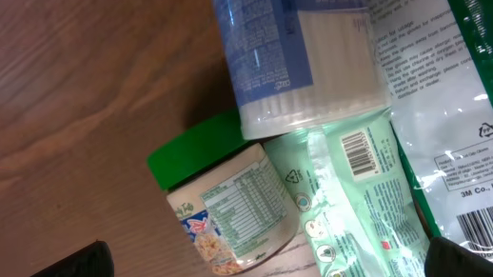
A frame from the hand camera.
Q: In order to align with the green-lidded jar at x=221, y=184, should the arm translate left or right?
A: Left.
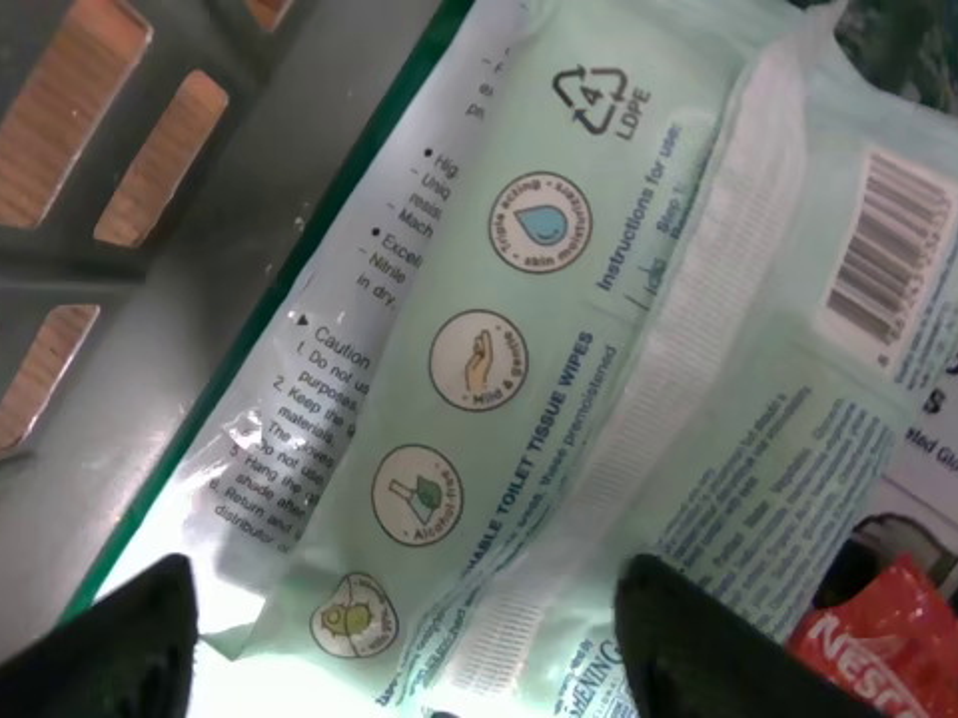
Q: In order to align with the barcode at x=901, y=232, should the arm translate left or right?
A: Right.
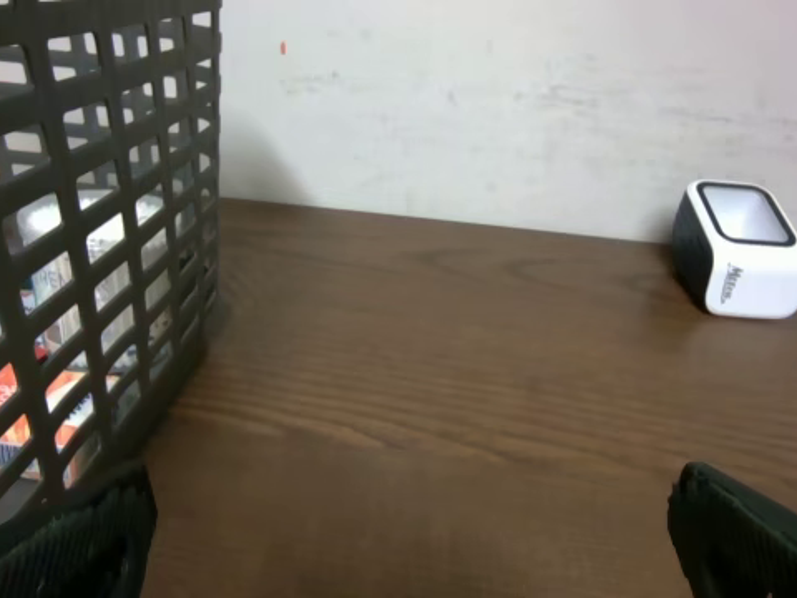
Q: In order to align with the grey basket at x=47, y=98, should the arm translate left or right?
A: Left.
